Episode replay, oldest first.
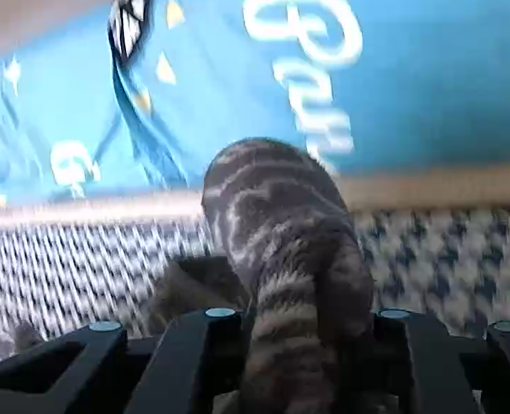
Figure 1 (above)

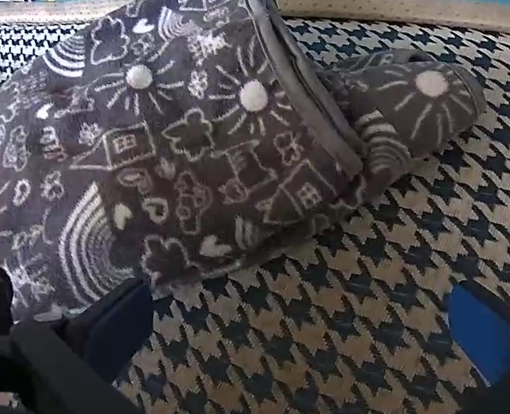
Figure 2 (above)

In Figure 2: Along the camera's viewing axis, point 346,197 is 10.7 in out.
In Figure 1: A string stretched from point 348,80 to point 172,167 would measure 6.9 in.
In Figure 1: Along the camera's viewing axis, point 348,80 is 13.0 in out.
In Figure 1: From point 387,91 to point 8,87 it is 17.0 in.
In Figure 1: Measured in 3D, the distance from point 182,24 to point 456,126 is 8.4 in.
